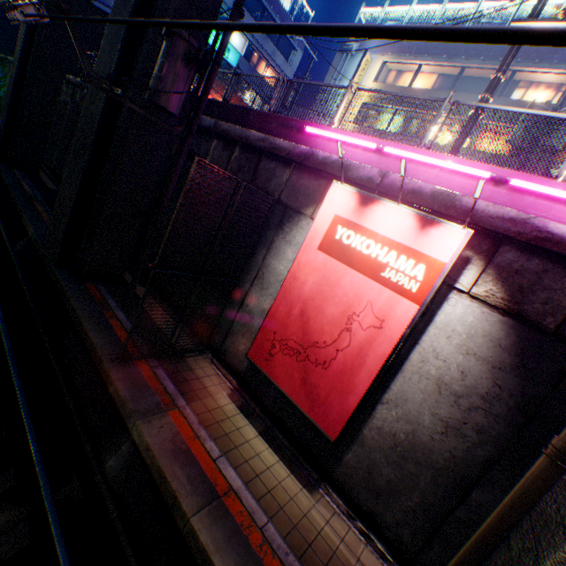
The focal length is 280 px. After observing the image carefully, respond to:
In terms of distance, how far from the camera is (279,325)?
626 centimetres

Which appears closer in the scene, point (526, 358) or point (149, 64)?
point (526, 358)

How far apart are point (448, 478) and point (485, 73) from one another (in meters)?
22.5

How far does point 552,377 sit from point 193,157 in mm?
10680

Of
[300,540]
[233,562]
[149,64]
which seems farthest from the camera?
[149,64]

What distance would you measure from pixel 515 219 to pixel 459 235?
0.90 metres

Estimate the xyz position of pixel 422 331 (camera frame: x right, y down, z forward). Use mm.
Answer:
(2561, 886, 5203)

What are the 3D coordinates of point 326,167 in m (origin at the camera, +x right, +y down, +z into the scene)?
(1.00, -2.63, 6.46)

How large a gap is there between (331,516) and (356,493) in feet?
2.10

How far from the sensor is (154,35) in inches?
294

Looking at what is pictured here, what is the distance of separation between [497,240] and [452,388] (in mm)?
2601

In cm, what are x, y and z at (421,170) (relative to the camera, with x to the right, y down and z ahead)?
(282, -230, 577)

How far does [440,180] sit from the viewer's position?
218 inches

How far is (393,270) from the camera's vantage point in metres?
4.94

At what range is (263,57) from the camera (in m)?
28.3

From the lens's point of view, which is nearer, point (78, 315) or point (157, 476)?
point (157, 476)

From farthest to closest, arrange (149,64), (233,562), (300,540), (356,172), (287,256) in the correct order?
1. (149,64)
2. (287,256)
3. (356,172)
4. (300,540)
5. (233,562)

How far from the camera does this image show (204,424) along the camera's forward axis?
6.03m

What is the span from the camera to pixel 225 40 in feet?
23.2

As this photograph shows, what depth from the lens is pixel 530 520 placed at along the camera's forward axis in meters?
3.15

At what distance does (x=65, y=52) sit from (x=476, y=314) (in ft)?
76.0

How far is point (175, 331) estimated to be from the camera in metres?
7.20
